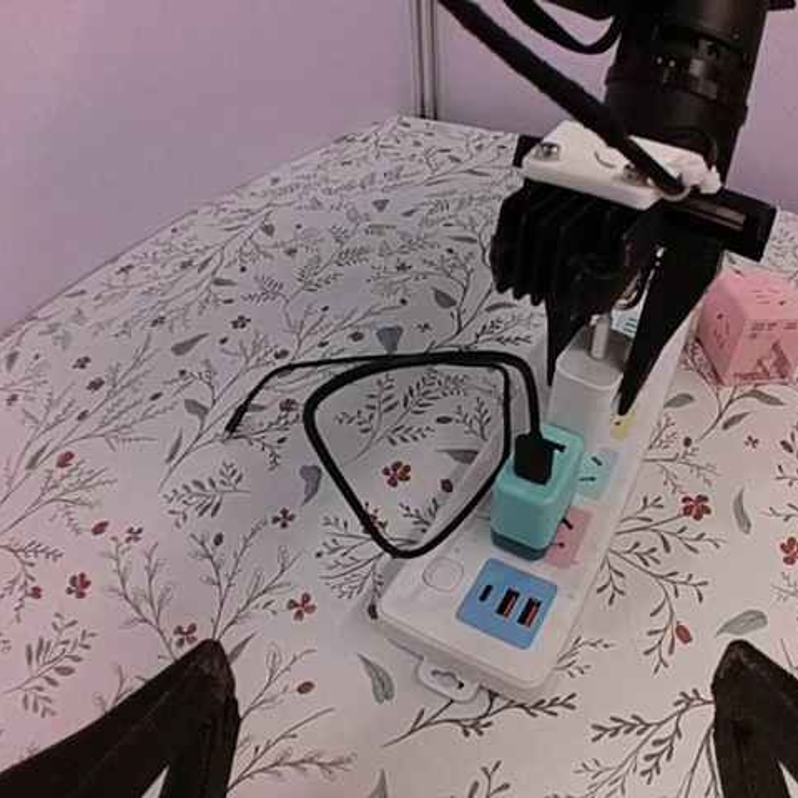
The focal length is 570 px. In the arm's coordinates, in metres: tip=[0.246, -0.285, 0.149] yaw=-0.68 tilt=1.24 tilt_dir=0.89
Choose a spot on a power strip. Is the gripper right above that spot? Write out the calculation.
Power strip: at (486, 615)
Spot straight below the gripper: (470, 782)
Offset right in the picture ~ 0.007 m
Offset up in the picture ~ 0.066 m
Picture right, in the arm's axes = (cos(yaw), sin(yaw)) = (cos(-0.68), sin(-0.68)) = (0.778, -0.629)
Picture up, in the arm's axes = (-sin(yaw), cos(yaw)) = (0.629, 0.778)
Move = offset right * picture right + offset up * picture up = 0.007 * (0.778, -0.629) + 0.066 * (0.629, 0.778) = (0.047, 0.047) m
Target = tip + move = (0.246, -0.285) + (0.047, 0.047) = (0.293, -0.238) m
Length of the move = sqrt(0.047**2 + 0.047**2) = 0.066 m
Lined up (within 0.02 m)? 0.066 >= 0.02, so no
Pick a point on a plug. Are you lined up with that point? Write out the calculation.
Plug: at (534, 491)
Spot straight below the gripper: (470, 782)
Offset right in the picture ~ 0.024 m
Offset up in the picture ~ 0.098 m
Picture right, in the arm's axes = (cos(yaw), sin(yaw)) = (cos(-0.68), sin(-0.68)) = (0.778, -0.629)
Picture up, in the arm's axes = (-sin(yaw), cos(yaw)) = (0.629, 0.778)
Move = offset right * picture right + offset up * picture up = 0.024 * (0.778, -0.629) + 0.098 * (0.629, 0.778) = (0.080, 0.061) m
Target = tip + move = (0.246, -0.285) + (0.080, 0.061) = (0.326, -0.224) m
Length of the move = sqrt(0.080**2 + 0.061**2) = 0.101 m
Lined up (within 0.02 m)? 0.101 >= 0.02, so no
